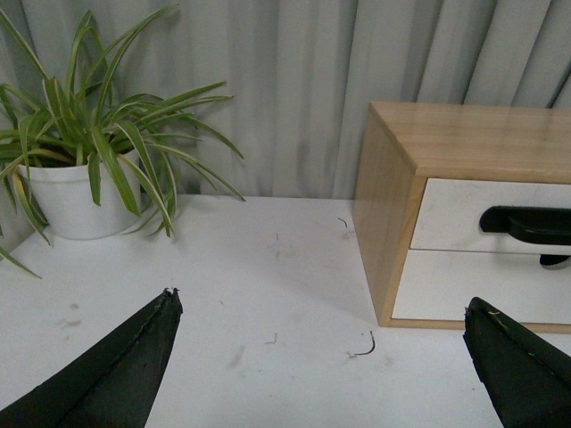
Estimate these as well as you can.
> Does the white plant pot near (77, 201) appear deeper in the image than the surface at (434, 201)?
Yes
> Along the optical axis, what's the offset from the surface at (506, 396) to the surface at (154, 13)? Report lengths in cm. Answer in a sentence.
Depth-wise, the surface at (154, 13) exceeds the surface at (506, 396) by 43.0 centimeters.
> Next: the surface at (273, 342) or the surface at (405, 62), which is closer to the camera? Answer in a sentence.
Comparing the surface at (273, 342) with the surface at (405, 62), the nearer to the camera is the surface at (273, 342).
> Between the surface at (520, 54) and the surface at (506, 396), what's the distance? Report lengths in cm. Answer in a sentence.
Measured in 3D, the distance from the surface at (520, 54) to the surface at (506, 396) is 60.0 centimeters.
> I want to know how far the surface at (275, 243) is from the camera. Report lengths in cm. Answer in a sentence.
The photo places the surface at (275, 243) at a depth of 57.1 centimeters.
